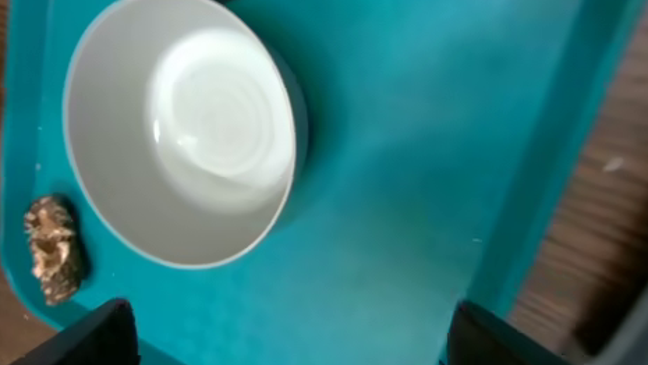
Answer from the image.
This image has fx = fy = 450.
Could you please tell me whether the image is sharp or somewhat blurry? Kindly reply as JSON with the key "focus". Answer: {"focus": "somewhat blurry"}
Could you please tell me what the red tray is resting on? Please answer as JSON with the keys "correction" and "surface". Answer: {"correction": "The tray is teal, not red.", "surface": "a brown, wood-like surface"}
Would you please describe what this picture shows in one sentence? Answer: A white bowl and a small, crinkled, gold-brown object sit on a teal tray on a wooden surface, with two dark gripper fingers at the bottom edge.
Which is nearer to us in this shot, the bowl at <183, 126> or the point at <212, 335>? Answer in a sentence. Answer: Pretty sure it's the bowl at <183, 126>.
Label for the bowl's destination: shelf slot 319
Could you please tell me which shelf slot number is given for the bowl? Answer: Shelf slot 319
